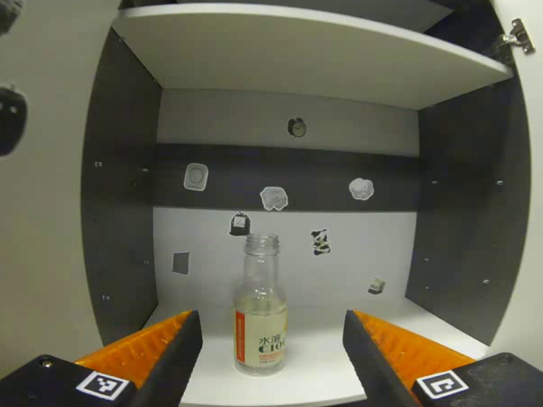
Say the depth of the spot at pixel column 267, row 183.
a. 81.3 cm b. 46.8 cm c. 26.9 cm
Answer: b. 46.8 cm
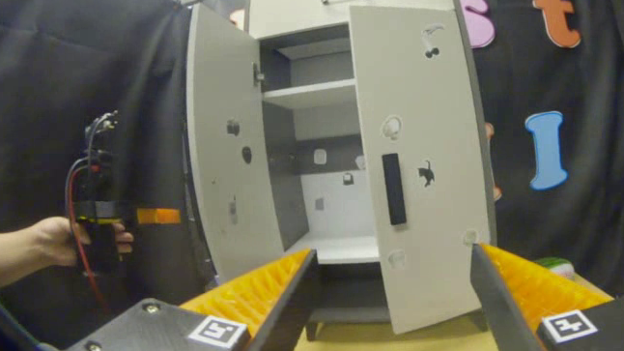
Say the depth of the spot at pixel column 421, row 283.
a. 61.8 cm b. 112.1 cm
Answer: a. 61.8 cm
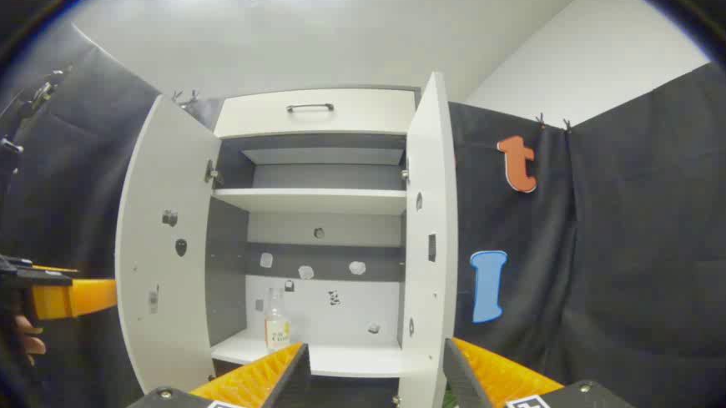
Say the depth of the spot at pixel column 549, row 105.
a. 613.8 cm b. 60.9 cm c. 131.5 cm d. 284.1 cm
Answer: c. 131.5 cm
